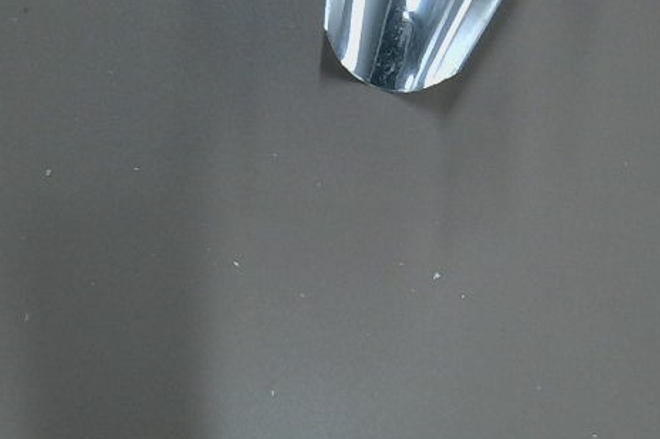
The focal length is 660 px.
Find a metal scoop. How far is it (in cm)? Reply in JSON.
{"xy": [418, 10], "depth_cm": 30.9}
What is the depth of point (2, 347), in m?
0.33
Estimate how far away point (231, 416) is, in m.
0.34
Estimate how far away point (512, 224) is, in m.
0.34
